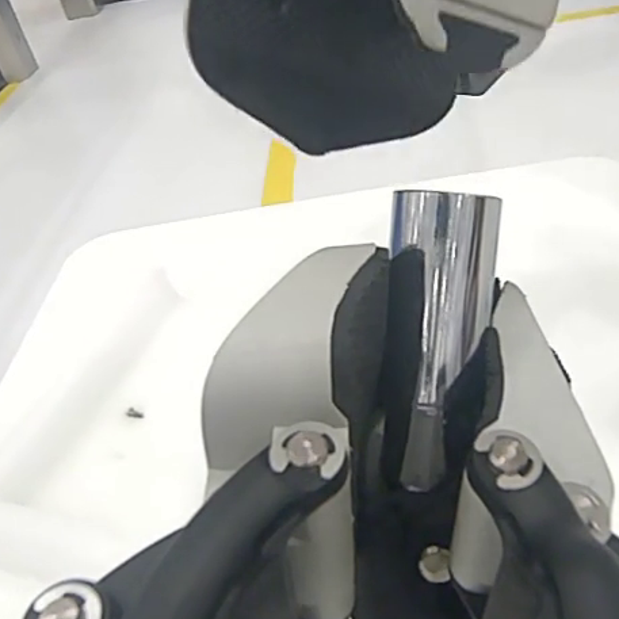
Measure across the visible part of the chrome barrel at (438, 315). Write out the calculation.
Real size ≈ 4.9 cm
Endpoints: (426, 490), (447, 191)
Size in the image = √((447 − 426)² + (490 − 191)²) = 300 px
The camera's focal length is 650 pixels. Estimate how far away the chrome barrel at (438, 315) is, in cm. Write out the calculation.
Depth = focal length × real size / size in the image = 650 × 4.9 / 300 = 10.6 cm
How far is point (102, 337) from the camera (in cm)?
51.0
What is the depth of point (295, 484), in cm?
8.0
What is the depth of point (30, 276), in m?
1.912
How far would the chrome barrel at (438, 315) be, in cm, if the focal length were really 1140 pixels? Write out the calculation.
Depth = focal length × real size / size in the image = 1140 × 4.9 / 300 = 18.6 cm
